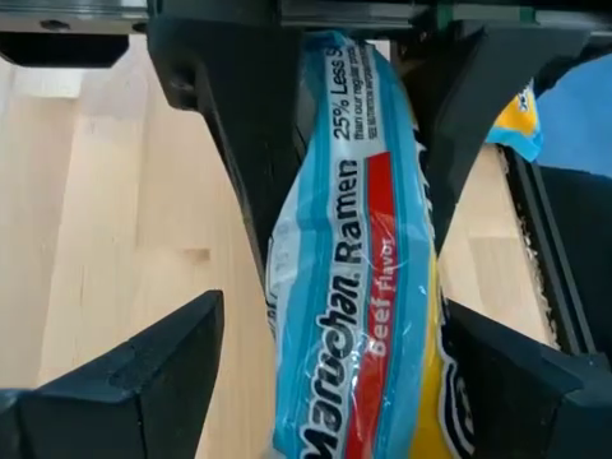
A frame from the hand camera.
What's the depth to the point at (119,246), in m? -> Roughly 0.258m.
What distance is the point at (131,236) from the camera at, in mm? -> Somewhere near 262mm.
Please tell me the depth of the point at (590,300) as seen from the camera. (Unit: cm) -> 45.1cm or so.
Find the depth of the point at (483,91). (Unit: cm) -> Around 10.4cm.
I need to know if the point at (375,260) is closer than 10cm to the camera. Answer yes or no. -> Yes.
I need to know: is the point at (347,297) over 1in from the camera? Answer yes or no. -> Yes.
